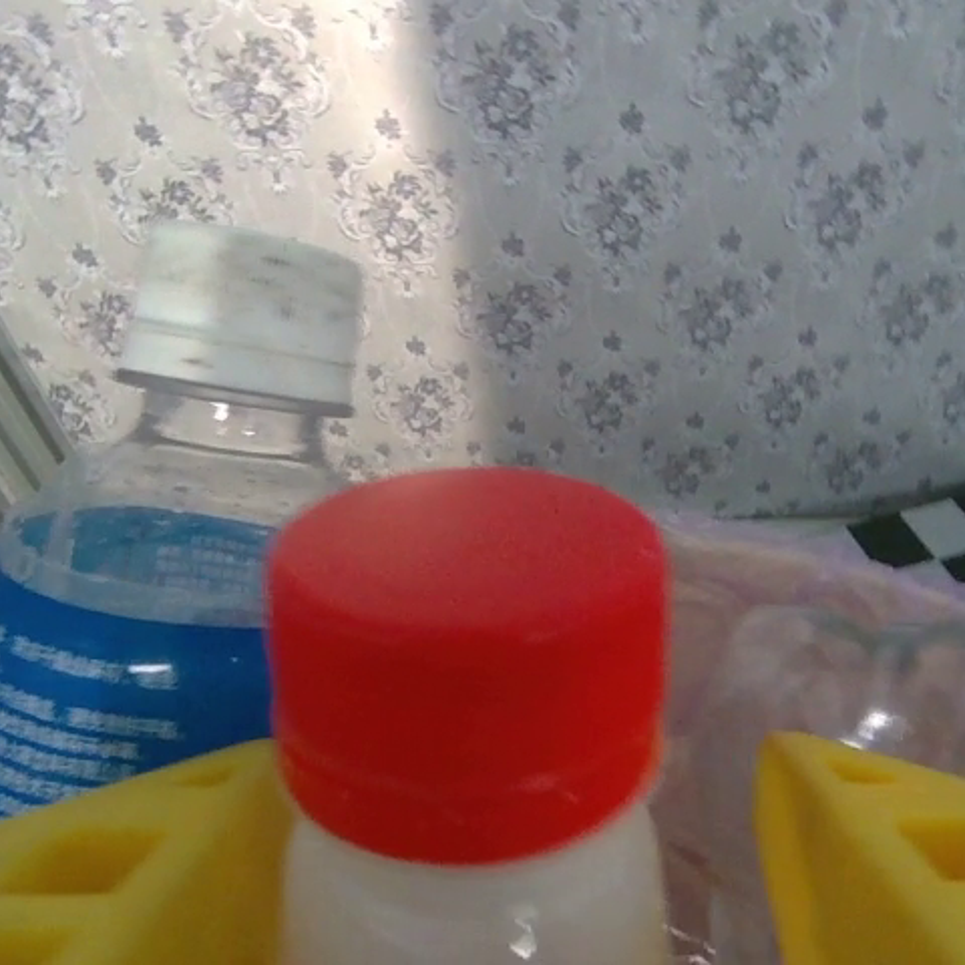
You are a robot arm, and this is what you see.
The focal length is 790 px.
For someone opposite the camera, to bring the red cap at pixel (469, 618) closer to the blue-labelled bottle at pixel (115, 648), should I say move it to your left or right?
right
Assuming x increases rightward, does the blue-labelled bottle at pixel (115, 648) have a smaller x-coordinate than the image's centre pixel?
yes
